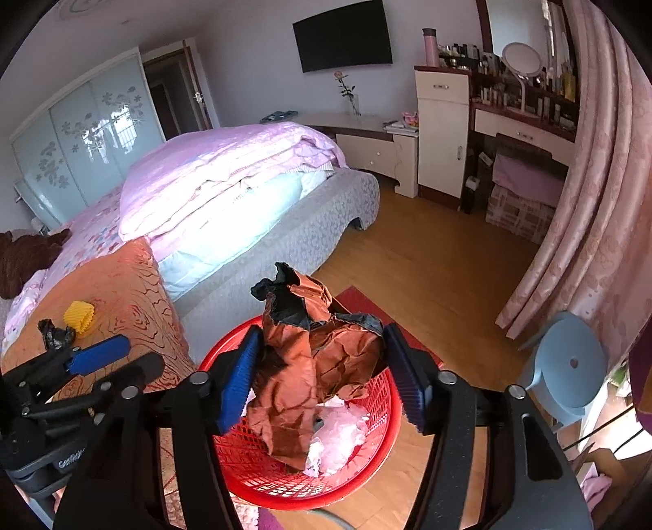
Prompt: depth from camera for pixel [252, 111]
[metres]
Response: Around 2.701 m.

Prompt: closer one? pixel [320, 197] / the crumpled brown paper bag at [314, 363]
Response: The crumpled brown paper bag at [314, 363] is nearer the lens.

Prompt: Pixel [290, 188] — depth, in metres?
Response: Approximately 0.908 m.

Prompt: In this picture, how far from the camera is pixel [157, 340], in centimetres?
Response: It's roughly 26.1 cm from the lens.

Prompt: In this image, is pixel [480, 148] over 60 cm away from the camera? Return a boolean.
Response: true

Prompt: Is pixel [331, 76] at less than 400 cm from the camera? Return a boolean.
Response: true

